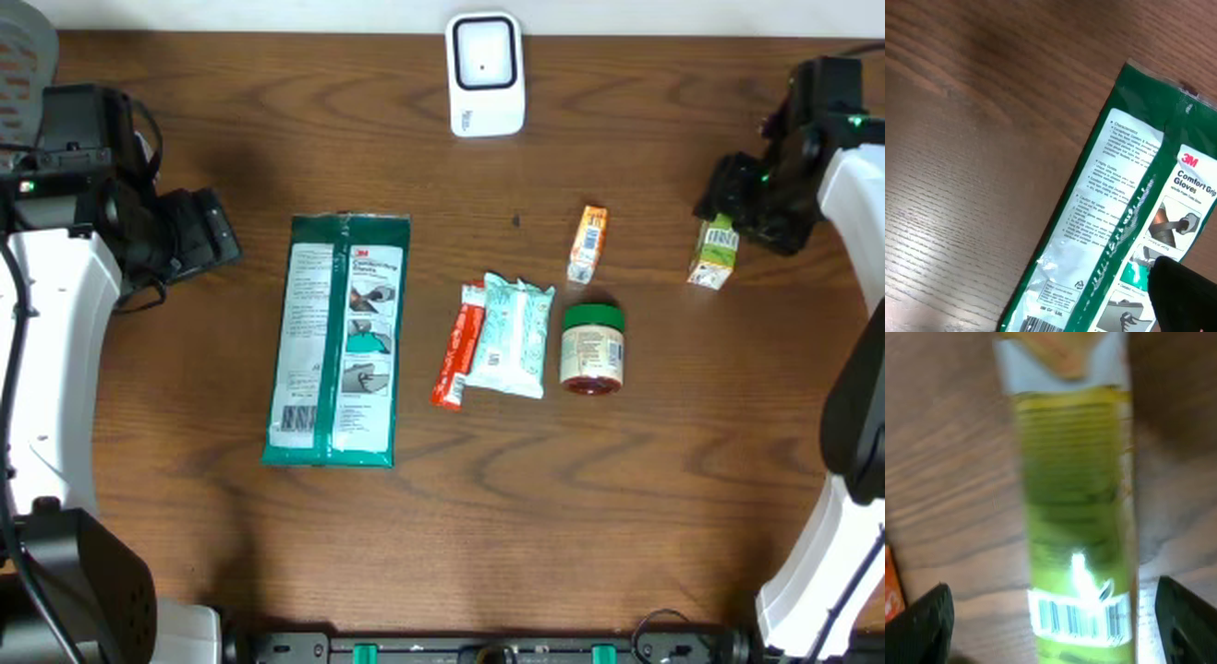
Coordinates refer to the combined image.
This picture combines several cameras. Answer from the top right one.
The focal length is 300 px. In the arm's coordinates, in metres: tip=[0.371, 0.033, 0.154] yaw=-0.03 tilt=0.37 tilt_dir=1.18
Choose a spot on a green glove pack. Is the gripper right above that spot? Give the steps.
Green glove pack: pixel (1139, 221)
Where the gripper would land: (985, 185)
Offset right in the image ≈ 0.132 m
Offset up in the image ≈ -0.029 m
Image right, in the arm's axes = (cos(yaw), sin(yaw)) = (cos(-0.03), sin(-0.03)) = (1.000, -0.030)
Image up, in the arm's axes = (-sin(yaw), cos(yaw)) = (0.030, 1.000)
Move = offset right × image right + offset up × image up = 0.132 × (1.000, -0.030) + (-0.029) × (0.030, 1.000) = (0.131, -0.033) m
New position = tip + move = (0.371, 0.033) + (0.131, -0.033) = (0.502, 0.000) m
Distance to move = √(0.131² + (-0.033)²) = 0.135 m
Lined up (within 0.02 m)? 0.135 ≥ 0.02, so no
